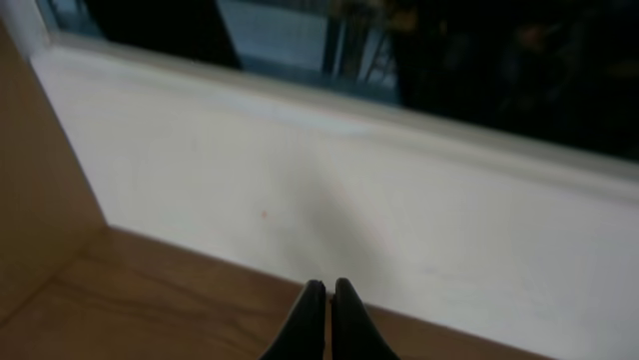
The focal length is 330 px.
(1) depth of pixel 44,164 relative to pixel 464,157, how much more
Answer in meters.
Solution: Roughly 0.120 meters.
(2) So how far away from us is pixel 144,128 in this picture (meters)?
Solution: Roughly 0.494 meters.
(3) how far away is pixel 6,140 from the camera in this shot
Answer in meters.
Solution: Roughly 0.454 meters.
(4) Depth reading at pixel 155,282 (meters)?
Solution: Roughly 0.601 meters.
(5) What's the z-distance of pixel 178,192 from the camera (meters)?
Solution: Roughly 0.566 meters.
(6) I want to know how far pixel 19,325 is from the camera. Answer in meters.
Solution: Roughly 0.517 meters.
(7) Please determine how far apart pixel 44,164 and pixel 19,325 are. Answer in meters.
Solution: Roughly 0.261 meters.
